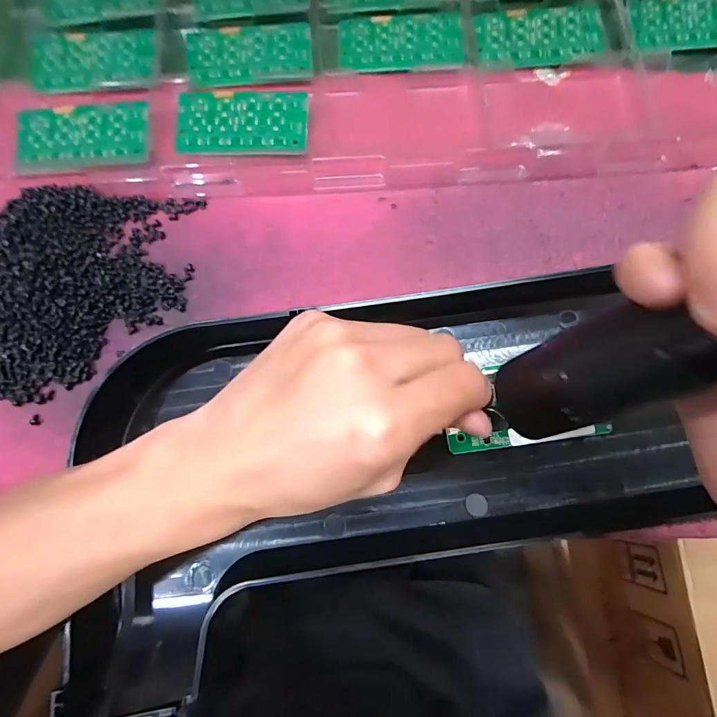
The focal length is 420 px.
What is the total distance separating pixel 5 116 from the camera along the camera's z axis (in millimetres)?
313

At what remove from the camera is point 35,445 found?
0.25 m

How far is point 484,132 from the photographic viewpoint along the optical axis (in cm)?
30.9

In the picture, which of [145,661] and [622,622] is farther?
[622,622]

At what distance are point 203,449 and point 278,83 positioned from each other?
0.28m

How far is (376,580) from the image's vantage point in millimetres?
370

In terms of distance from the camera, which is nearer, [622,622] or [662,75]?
[662,75]

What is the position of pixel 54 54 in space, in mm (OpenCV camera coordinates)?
(-228, -227, 325)

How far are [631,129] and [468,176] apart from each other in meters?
0.12

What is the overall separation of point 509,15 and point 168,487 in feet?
1.32

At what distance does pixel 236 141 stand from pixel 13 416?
0.23m

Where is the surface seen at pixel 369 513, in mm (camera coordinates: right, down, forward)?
(7, 89, 238)

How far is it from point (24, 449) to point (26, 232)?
138mm

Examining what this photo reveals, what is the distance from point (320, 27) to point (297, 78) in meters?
0.06

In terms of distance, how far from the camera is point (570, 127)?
30.8 cm

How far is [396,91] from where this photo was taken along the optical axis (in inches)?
12.48

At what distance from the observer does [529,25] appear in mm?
328

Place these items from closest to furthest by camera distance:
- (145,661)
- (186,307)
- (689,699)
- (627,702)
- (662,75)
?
(145,661)
(186,307)
(662,75)
(689,699)
(627,702)

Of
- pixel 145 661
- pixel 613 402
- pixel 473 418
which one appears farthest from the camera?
pixel 145 661

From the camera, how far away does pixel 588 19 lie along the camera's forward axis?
32.4 cm

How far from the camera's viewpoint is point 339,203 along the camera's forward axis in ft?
0.98

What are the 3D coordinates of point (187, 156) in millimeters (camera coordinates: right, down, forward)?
(-120, -141, 301)

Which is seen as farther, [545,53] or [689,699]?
[689,699]
